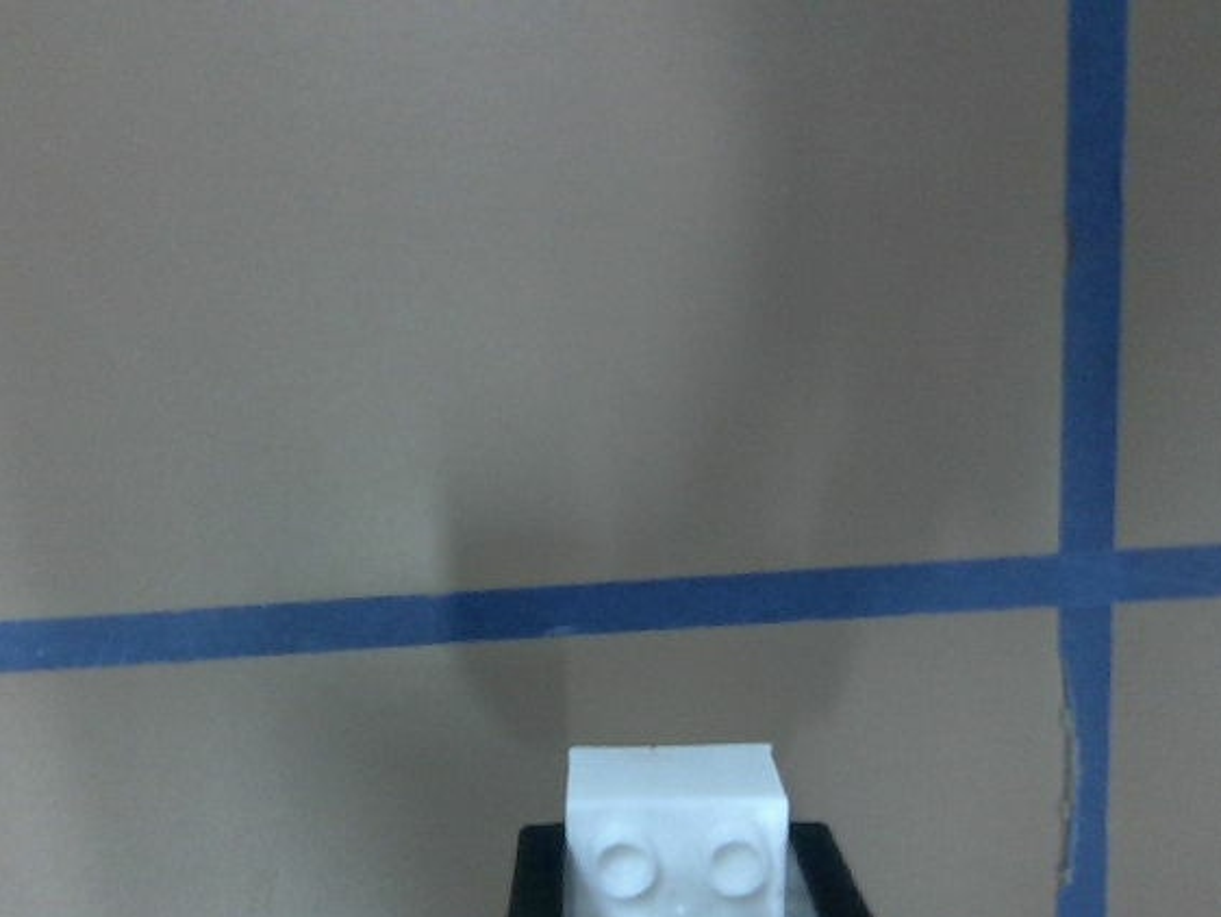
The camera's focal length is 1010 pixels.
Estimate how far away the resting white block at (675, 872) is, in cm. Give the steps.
Actual size ≈ 3.0 cm
Endpoints: (570, 872), (783, 872)
Size in pixels = 783 − 570 = 213 px
Depth = focal length × actual size / size in pixels = 1010 × 3.0 / 213 = 14.2 cm
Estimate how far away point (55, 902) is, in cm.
19.9
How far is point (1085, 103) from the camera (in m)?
0.171
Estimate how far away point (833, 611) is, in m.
0.187
